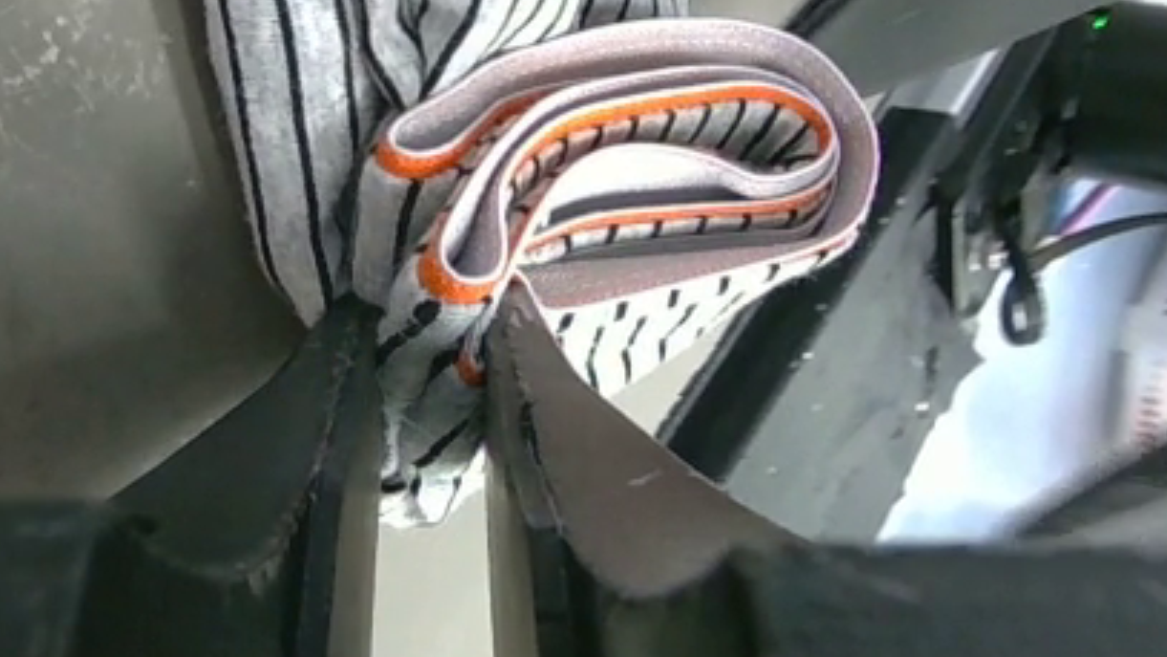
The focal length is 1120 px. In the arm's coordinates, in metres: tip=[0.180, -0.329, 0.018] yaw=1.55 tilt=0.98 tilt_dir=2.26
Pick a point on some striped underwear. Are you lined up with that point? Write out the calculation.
Striped underwear: pixel (658, 167)
Going straight down, the gripper lands at: (384, 296)
Gap right in the image: about 0.018 m
Gap up in the image: about 0.020 m
Image right, in the arm's axes = (cos(yaw), sin(yaw)) = (cos(1.55), sin(1.55)) = (0.021, 1.000)
Image up, in the arm's axes = (-sin(yaw), cos(yaw)) = (-1.000, 0.021)
Move = gap right * image right + gap up * image up = 0.018 * (0.021, 1.000) + 0.020 * (-1.000, 0.021) = (-0.020, 0.018) m
Target = tip + move = (0.180, -0.329) + (-0.020, 0.018) = (0.160, -0.311) m
Length of the move = sqrt((-0.020)^2 + 0.018^2) = 0.027 m
Lined up (within 0.02 m)? 0.027 >= 0.02, so no
